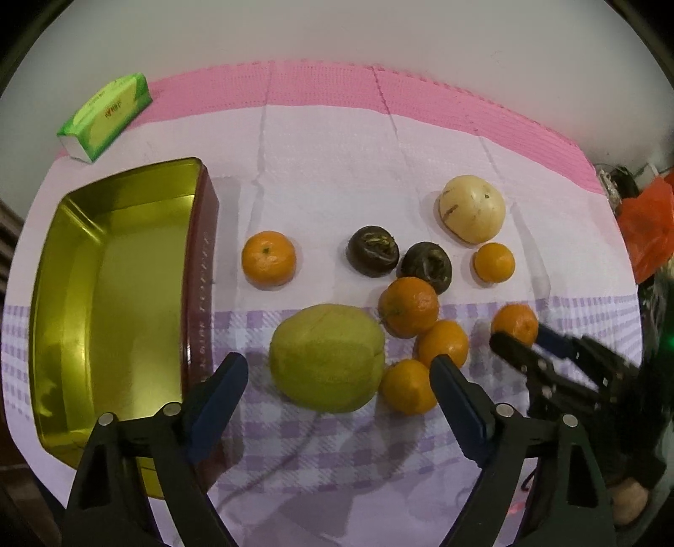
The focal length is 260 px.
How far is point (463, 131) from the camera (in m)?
0.300
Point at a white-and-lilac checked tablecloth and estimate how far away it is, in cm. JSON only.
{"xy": [337, 442], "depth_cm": 16.0}
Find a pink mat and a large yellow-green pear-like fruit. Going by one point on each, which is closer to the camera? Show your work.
Pink mat: at (329, 82), depth ≈ 29.0 cm
Large yellow-green pear-like fruit: at (327, 358), depth ≈ 12.0 cm
Compare the depths: 12.0 < 29.0
Answer: large yellow-green pear-like fruit
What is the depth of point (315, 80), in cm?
28.8
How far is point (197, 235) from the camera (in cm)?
15.3
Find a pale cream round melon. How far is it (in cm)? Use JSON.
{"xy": [472, 208], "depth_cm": 19.7}
